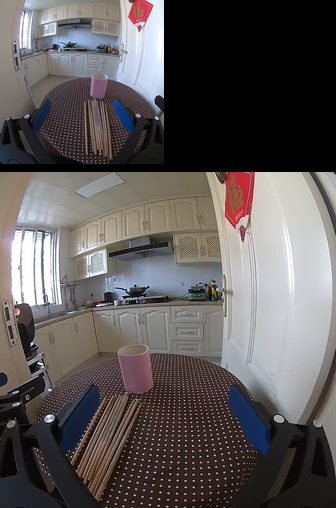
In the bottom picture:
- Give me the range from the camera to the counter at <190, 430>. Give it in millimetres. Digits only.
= 259
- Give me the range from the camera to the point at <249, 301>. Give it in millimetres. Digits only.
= 528
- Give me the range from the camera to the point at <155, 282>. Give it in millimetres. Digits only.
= 2319
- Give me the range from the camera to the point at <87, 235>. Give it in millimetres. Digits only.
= 1911
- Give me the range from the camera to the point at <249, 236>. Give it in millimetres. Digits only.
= 421
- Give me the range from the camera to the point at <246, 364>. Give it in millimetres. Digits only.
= 578
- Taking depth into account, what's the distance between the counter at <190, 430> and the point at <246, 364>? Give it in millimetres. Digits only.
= 426
